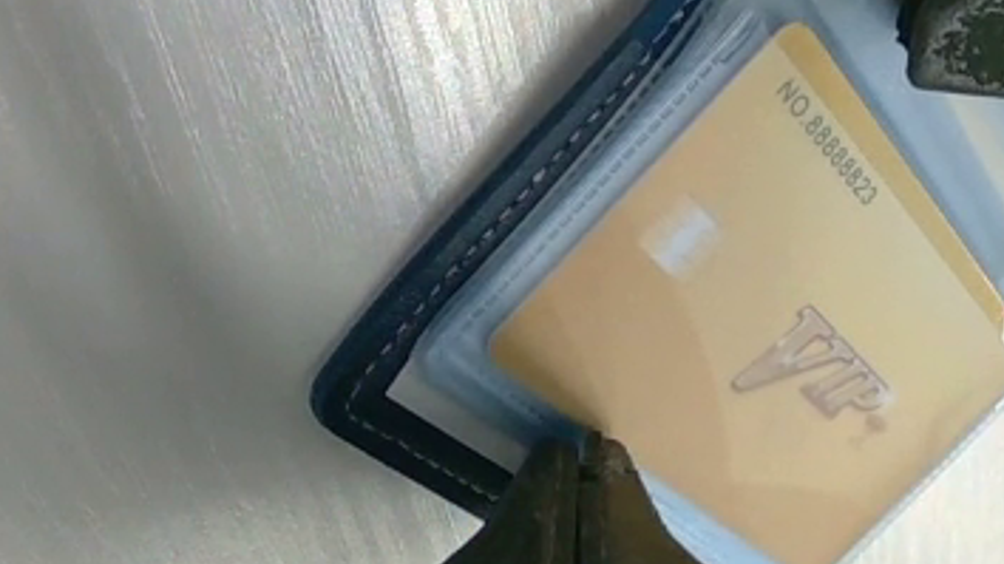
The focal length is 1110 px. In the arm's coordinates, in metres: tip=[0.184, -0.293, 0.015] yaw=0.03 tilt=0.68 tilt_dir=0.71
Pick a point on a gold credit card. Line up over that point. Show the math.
Gold credit card: pixel (775, 321)
Where the gripper would land: (559, 448)
Offset right in the picture: about 0.028 m
Offset up in the picture: about 0.016 m
Picture right, in the arm's axes = (cos(yaw), sin(yaw)) = (cos(0.03), sin(0.03)) = (1.000, 0.030)
Picture up, in the arm's axes = (-sin(yaw), cos(yaw)) = (-0.030, 1.000)
Move = offset right * picture right + offset up * picture up = 0.028 * (1.000, 0.030) + 0.016 * (-0.030, 1.000) = (0.028, 0.017) m
Goal = tip + move = (0.184, -0.293) + (0.028, 0.017) = (0.212, -0.276) m
Length of the move = sqrt(0.028^2 + 0.017^2) = 0.033 m
Lined up already (within 0.02 m)? 0.033 >= 0.02, so no
